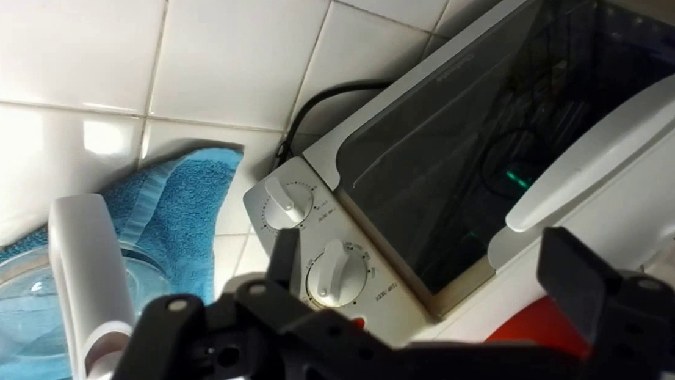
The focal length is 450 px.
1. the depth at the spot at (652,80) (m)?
I'd say 0.364 m.
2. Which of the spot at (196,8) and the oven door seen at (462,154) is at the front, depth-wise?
The spot at (196,8) is closer.
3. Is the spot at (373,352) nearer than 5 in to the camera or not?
Yep
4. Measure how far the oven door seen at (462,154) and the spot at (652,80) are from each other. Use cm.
About 16.8 cm, straight-line.
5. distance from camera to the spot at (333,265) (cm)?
Looks like 28.6 cm.
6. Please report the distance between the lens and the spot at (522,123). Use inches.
Maybe 18.7 in.
